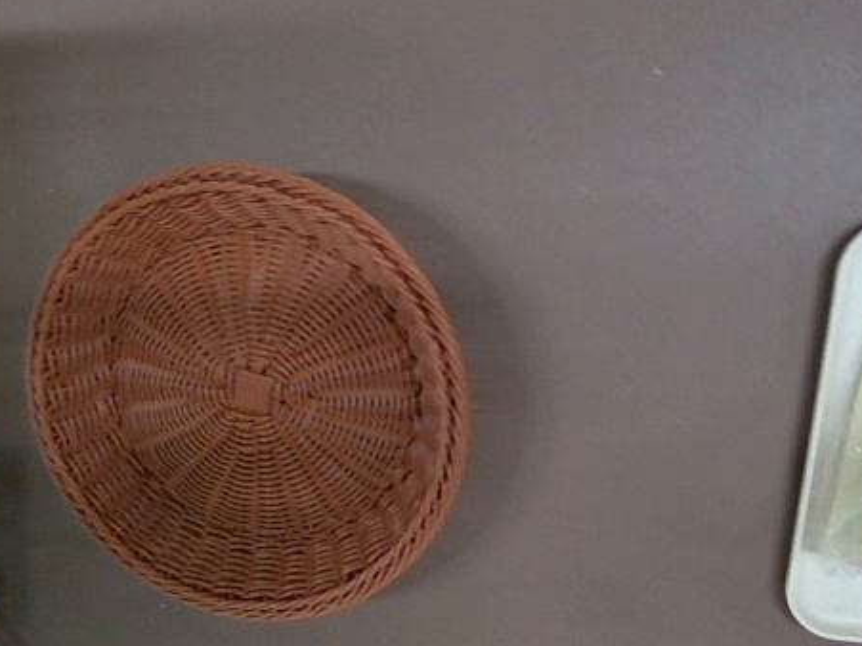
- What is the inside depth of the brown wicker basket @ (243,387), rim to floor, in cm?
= 4.8
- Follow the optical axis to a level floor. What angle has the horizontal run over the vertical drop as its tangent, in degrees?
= 13
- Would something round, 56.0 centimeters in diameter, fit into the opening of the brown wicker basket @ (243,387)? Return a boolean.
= false
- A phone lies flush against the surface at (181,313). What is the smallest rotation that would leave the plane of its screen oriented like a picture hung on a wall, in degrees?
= 85
